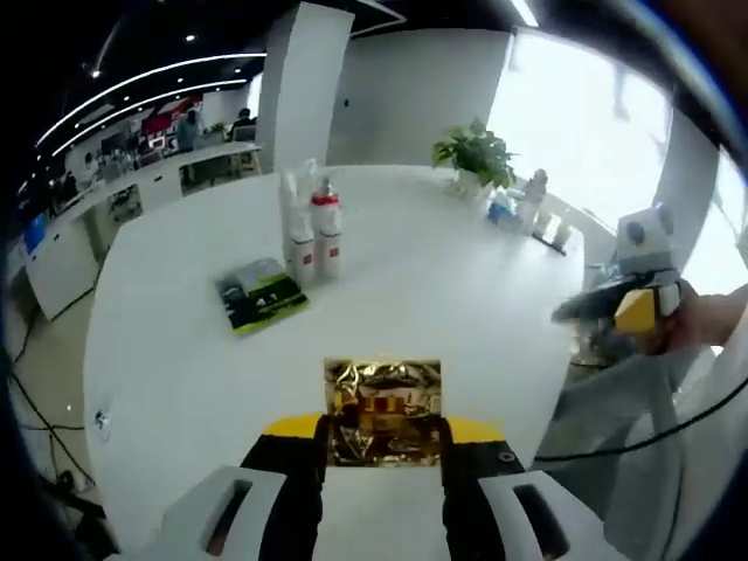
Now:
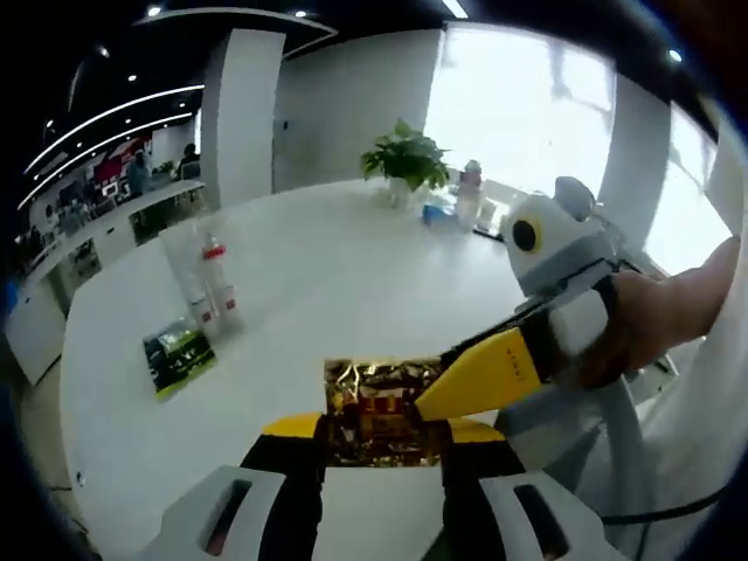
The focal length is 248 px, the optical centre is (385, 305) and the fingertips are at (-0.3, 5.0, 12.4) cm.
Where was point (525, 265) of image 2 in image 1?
[631, 253]
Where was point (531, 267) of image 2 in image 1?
[635, 255]
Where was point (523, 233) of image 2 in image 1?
[635, 231]
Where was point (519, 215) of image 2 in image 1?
[633, 218]
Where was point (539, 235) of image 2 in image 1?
[645, 235]
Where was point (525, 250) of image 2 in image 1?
[635, 243]
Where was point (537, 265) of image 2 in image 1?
[639, 256]
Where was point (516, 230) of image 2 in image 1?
[629, 228]
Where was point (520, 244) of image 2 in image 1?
[632, 238]
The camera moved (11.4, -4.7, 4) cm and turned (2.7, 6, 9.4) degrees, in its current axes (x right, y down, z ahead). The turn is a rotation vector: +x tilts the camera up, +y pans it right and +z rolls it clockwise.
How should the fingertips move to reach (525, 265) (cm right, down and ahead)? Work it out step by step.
Same point in image 1: (631, 253)
Lens distortion: too large to triangulate
Depth by eye ≈ 15.4 cm
Right of the camera ≈ 9.9 cm
Down from the camera ≈ -2.8 cm
From the fingertips = (right, down, depth) - fingertips = (9.9, -2.8, 15.4) - (-0.3, 5.0, 12.4) = (10.2, -7.8, 3.0) cm
If I closed now, would that point be between the fingertips? no
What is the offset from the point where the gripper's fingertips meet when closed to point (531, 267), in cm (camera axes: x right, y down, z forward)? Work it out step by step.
Same point in image 1: (635, 255)
Lens distortion: too large to triangulate
Depth by eye ≈ 14.9 cm
Right of the camera ≈ 10.1 cm
Down from the camera ≈ -2.6 cm
From the fingertips = (right, down, depth) - fingertips = (10.1, -2.6, 14.9) - (-0.3, 5.0, 12.4) = (10.4, -7.6, 2.5) cm
If I closed now, would that point be between the fingertips? no
